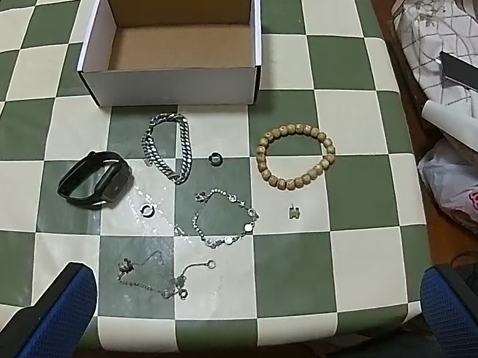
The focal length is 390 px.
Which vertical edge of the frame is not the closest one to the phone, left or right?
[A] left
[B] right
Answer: A
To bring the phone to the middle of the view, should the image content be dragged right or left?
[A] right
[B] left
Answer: B
